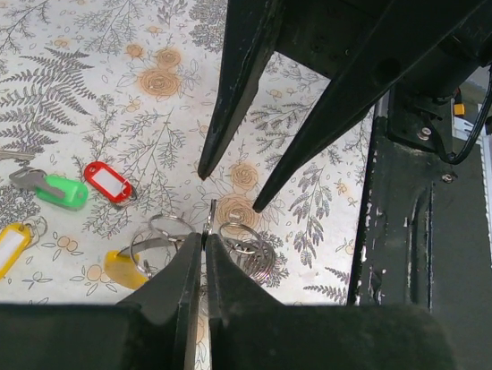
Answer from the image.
Input: When a scanner sweeps this picture from top to bottom, does it reach the yellow tag near (12,240) later than the red-tagged key near (99,175)?
Output: Yes.
Input: To bring the red-tagged key near (99,175) horizontally closer to the yellow tag near (12,240), is moving it leftward in the image the wrong way?
Output: No.
Input: To make the yellow tag near (12,240) bump the red-tagged key near (99,175) by a sideways shove, should the shove go leftward or rightward, as the camera sees it?
Output: Rightward.
